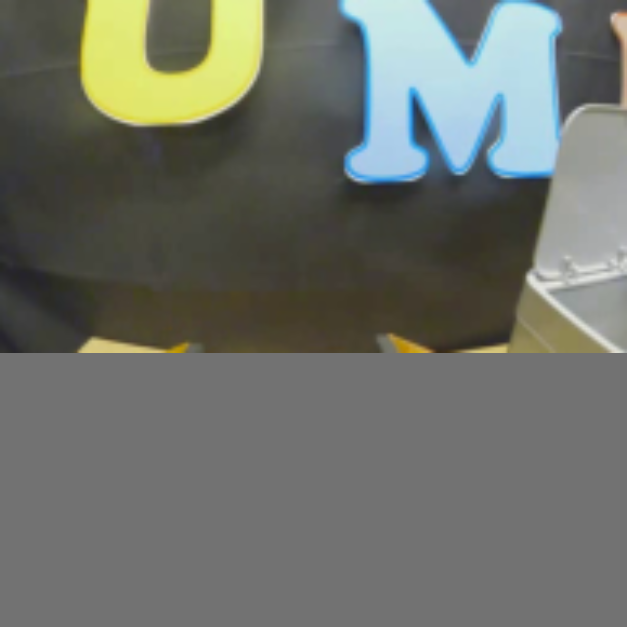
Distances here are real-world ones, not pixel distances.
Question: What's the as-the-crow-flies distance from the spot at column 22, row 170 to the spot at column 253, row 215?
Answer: 427 mm.

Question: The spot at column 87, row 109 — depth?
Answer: 528 mm.

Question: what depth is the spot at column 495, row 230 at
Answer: 563 mm.

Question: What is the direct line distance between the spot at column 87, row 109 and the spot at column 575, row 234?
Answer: 701 mm.

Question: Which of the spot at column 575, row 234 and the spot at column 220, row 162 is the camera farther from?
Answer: The spot at column 220, row 162.

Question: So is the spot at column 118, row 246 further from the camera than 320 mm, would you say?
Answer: Yes.

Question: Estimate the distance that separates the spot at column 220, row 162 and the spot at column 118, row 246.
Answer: 239 mm.

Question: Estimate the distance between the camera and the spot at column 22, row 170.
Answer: 537 mm.

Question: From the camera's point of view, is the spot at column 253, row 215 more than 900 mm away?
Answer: No.

